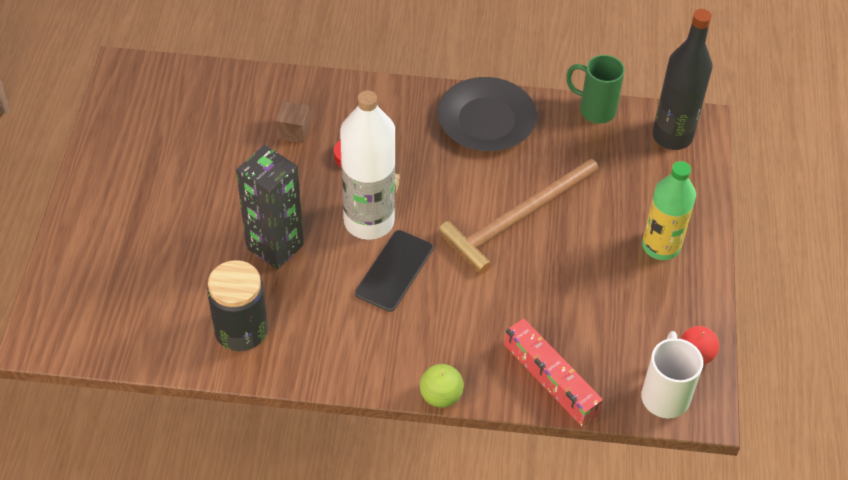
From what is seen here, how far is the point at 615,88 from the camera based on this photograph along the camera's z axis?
2531 mm

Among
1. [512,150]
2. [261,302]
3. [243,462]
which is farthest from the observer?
[243,462]

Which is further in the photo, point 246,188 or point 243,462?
point 243,462

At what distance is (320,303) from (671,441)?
612 mm

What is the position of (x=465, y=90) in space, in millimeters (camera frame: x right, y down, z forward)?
(77, -278, 2624)

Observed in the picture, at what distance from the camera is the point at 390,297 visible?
7.702 ft

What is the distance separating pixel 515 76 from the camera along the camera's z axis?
12.518 ft

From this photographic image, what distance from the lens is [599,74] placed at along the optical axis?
2.59m

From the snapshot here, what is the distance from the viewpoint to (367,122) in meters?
2.22

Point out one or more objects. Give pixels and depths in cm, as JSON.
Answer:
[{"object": "box", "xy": [270, 206], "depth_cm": 224.7}, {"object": "hammer", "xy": [510, 218], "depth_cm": 243.3}]

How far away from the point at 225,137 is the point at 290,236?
30.2 centimetres

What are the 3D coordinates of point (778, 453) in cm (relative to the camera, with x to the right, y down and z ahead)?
(78.9, 47.5, 314.7)

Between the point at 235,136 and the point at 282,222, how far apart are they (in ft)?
1.05

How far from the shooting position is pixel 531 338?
2.26 meters

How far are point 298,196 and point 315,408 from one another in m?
0.34

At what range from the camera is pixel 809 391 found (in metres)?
3.25

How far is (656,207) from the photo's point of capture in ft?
7.64

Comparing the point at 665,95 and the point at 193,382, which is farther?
the point at 665,95
